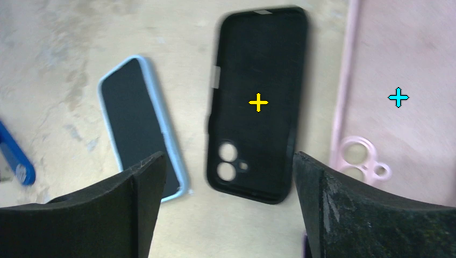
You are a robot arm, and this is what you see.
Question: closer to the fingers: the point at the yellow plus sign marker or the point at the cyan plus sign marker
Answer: The point at the yellow plus sign marker

